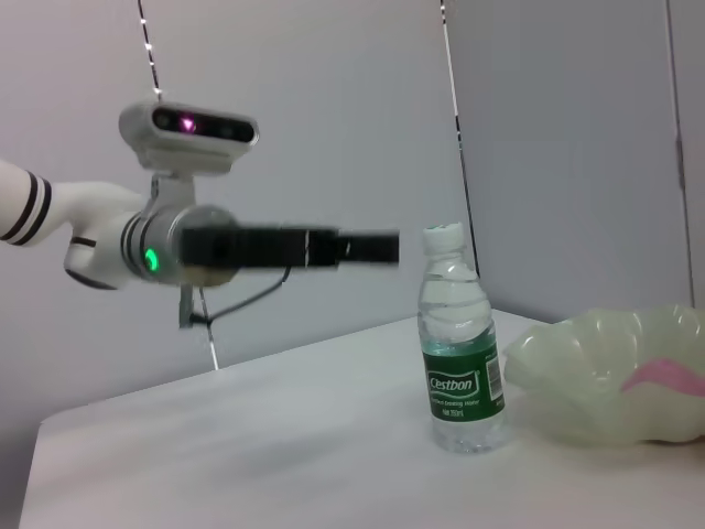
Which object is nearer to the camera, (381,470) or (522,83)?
(381,470)

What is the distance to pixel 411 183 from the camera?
96.4cm

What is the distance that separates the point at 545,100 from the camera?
775 millimetres

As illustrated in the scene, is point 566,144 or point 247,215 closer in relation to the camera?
point 566,144

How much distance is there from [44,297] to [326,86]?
449 millimetres

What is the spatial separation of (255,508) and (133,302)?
43.5cm

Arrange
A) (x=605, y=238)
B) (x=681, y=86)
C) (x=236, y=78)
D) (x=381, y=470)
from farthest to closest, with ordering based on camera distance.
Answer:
(x=236, y=78), (x=605, y=238), (x=681, y=86), (x=381, y=470)

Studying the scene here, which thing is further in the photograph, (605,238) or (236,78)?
(236,78)

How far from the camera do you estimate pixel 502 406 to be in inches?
20.86

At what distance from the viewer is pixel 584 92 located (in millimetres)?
710

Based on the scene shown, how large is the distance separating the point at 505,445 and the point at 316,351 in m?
0.397

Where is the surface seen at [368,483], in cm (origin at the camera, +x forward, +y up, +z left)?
(50.6, -16.4, -0.6)

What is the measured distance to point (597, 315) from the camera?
63.8 cm

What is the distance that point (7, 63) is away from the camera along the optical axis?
2.555 feet

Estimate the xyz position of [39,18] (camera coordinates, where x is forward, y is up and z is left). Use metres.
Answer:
(0.786, 0.290, 0.375)

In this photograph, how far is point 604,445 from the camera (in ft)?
1.656

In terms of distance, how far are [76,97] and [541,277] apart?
614 mm

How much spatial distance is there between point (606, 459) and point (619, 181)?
0.318 metres

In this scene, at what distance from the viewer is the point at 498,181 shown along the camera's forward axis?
2.980 ft

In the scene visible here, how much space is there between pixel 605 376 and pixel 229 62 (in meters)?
0.591

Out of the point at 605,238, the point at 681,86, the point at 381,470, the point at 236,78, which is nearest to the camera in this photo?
the point at 381,470

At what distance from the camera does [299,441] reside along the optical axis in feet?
1.976

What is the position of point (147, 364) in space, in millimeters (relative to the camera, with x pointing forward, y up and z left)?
(865, -126, 274)
